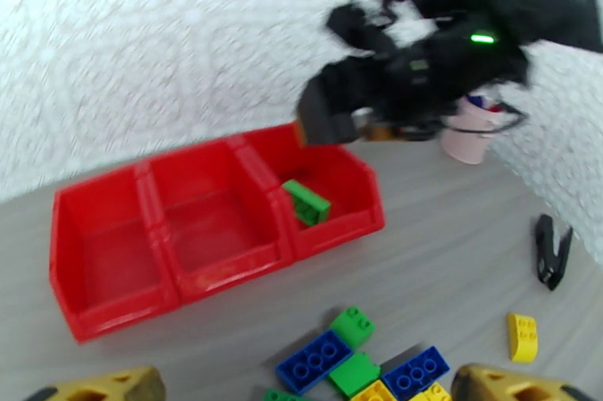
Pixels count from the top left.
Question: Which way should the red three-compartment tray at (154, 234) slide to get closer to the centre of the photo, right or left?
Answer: right

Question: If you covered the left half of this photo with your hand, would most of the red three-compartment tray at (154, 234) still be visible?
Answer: no

